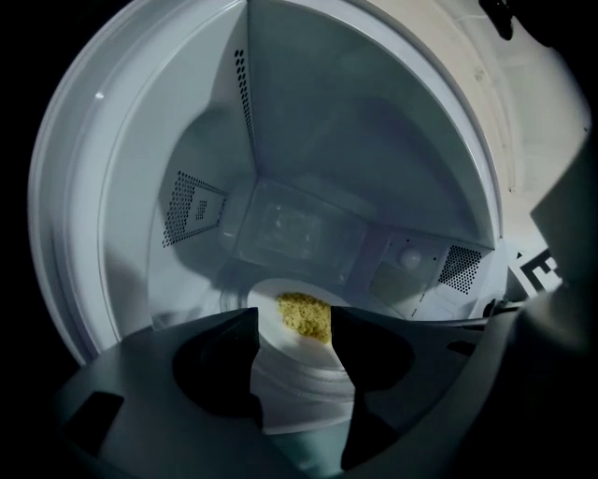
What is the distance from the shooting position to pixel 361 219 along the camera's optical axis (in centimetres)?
32.4

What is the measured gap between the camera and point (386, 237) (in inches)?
10.63

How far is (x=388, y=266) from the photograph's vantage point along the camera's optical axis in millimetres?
243

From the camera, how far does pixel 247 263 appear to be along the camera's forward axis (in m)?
0.27

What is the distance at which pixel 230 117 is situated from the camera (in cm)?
5.8

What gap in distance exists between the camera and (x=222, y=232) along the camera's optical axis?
0.702 feet

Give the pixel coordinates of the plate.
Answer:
(265,304)

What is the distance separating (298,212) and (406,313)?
0.27 metres

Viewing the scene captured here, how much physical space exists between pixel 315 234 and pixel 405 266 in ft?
0.63

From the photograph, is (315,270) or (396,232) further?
(315,270)

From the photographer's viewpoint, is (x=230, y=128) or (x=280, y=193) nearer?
(x=230, y=128)

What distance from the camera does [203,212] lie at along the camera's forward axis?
13.2cm

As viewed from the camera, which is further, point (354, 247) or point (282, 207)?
point (354, 247)

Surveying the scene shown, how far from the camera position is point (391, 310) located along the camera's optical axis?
7.97 inches

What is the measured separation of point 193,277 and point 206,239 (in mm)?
59

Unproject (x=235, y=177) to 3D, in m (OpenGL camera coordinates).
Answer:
(-0.082, 0.081, -0.167)

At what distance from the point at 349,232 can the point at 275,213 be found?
0.600ft

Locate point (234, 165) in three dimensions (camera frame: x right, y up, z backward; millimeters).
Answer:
(-66, 76, -127)
